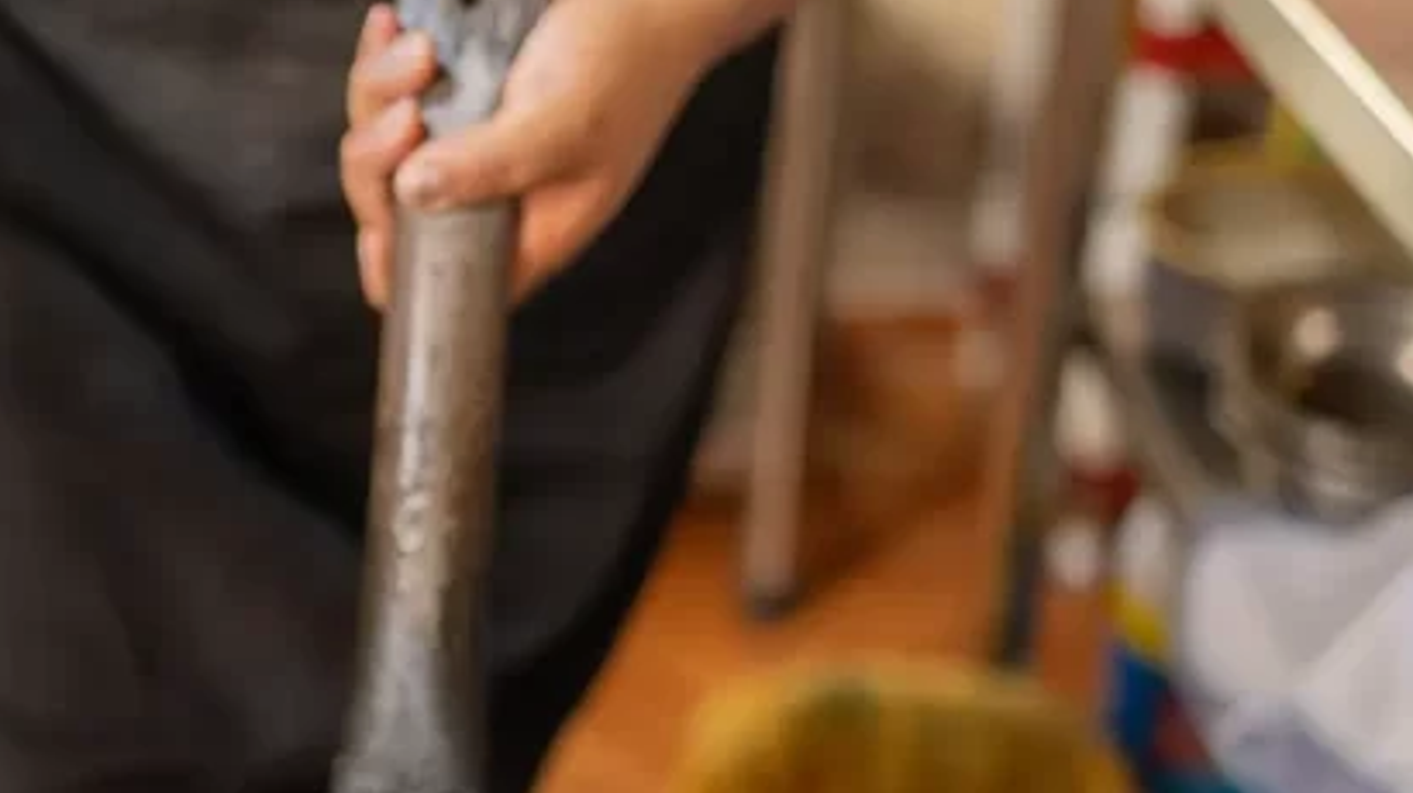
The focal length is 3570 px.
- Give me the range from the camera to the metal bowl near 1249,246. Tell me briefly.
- Roughly 181 cm.
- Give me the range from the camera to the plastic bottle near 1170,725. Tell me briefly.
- Roughly 185 cm.
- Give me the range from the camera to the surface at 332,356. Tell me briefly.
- Roughly 129 cm.
